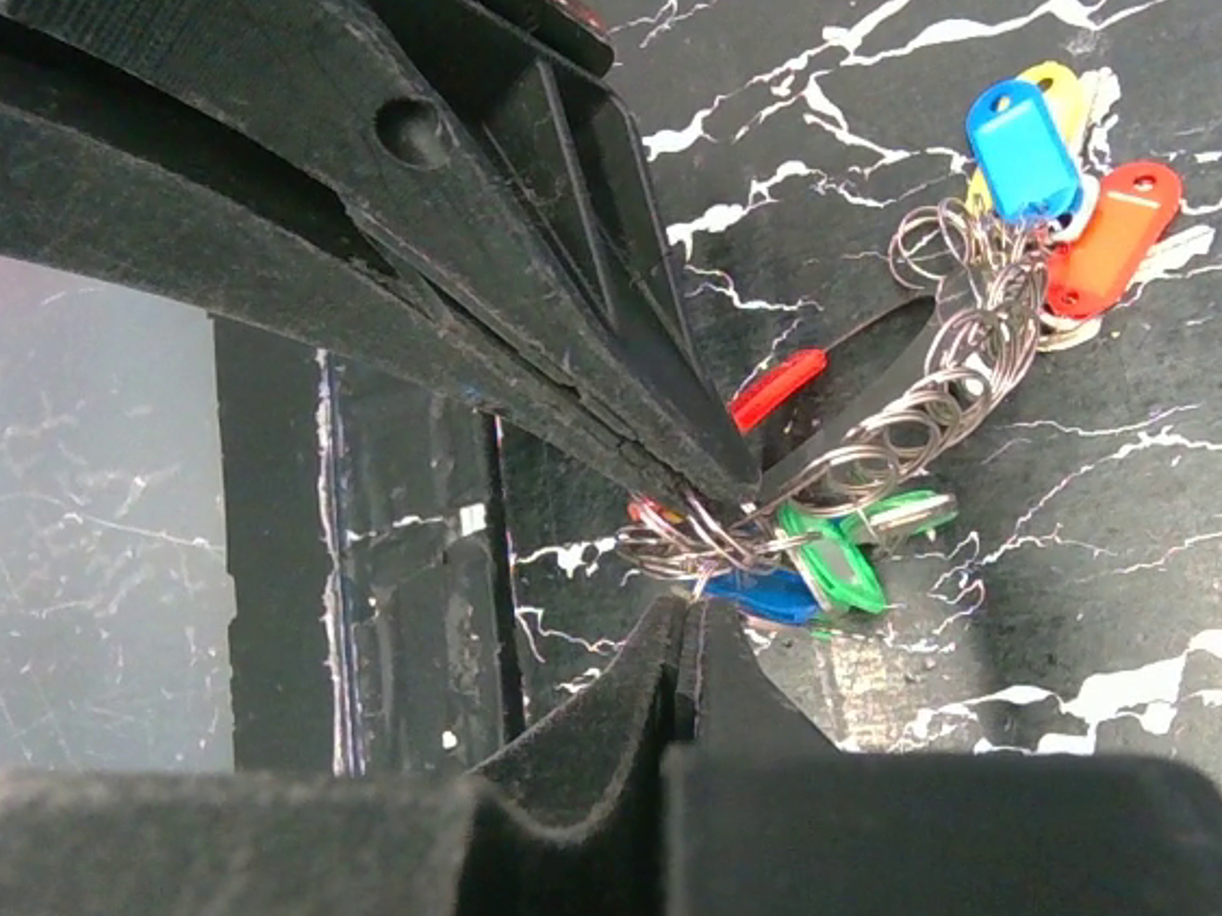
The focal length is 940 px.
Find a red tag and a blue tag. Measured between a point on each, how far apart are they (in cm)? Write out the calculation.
Red tag: pixel (1140, 192), depth ≈ 24.8 cm
Blue tag: pixel (1025, 161), depth ≈ 25.3 cm
Difference across the image ≈ 3.0 cm
Depth difference = 25.3 - 24.8 = 0.5 cm
Distance = √(difference across the image² + depth difference²) = √(3.0² + 0.5²) = 3.0 cm
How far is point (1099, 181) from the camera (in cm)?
25.5
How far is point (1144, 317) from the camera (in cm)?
24.7
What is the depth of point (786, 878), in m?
0.031
